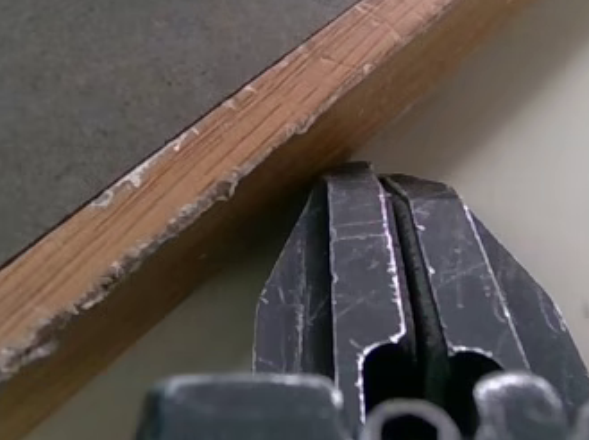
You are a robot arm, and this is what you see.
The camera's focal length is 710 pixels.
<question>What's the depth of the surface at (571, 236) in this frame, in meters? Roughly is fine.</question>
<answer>0.10</answer>
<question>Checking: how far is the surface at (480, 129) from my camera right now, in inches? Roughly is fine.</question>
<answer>5</answer>
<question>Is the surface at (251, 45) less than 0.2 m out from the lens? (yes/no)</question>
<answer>Yes.</answer>
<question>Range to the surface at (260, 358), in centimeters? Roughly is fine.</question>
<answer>7</answer>
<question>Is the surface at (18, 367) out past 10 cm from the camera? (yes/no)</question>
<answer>No.</answer>
